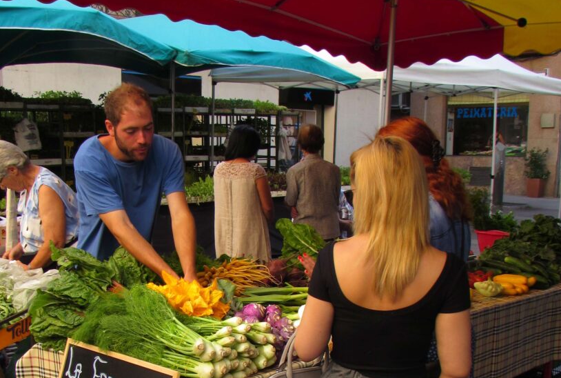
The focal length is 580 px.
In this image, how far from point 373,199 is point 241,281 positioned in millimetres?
1492

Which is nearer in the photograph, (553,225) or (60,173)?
(553,225)

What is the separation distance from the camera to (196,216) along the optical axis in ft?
26.2

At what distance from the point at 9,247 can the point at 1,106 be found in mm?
3746

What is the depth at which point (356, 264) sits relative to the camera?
6.43 ft

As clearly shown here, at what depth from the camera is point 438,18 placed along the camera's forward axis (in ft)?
18.3

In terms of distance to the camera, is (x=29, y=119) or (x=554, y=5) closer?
(x=554, y=5)

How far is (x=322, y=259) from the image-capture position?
79.9 inches

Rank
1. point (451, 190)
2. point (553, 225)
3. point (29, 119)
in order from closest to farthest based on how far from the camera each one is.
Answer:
point (451, 190)
point (553, 225)
point (29, 119)

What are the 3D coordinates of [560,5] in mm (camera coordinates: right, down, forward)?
(2418, -1582, 5135)

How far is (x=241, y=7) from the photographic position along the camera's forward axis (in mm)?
4893

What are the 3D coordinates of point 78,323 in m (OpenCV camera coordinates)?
(-0.92, 0.61, 2.61)

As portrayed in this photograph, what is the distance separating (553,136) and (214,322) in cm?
1875

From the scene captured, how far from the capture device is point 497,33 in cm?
566

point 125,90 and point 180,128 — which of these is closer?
point 125,90

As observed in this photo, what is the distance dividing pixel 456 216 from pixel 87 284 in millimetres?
1806

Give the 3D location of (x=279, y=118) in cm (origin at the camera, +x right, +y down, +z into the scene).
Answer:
(-2, -130, 1080)

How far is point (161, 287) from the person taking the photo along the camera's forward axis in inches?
106

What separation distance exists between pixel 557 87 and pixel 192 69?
683 cm

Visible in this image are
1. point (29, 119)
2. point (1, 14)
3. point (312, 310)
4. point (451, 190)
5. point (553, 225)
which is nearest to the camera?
point (312, 310)

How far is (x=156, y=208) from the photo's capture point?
3.46 metres

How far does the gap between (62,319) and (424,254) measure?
166 centimetres

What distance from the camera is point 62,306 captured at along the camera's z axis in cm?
269
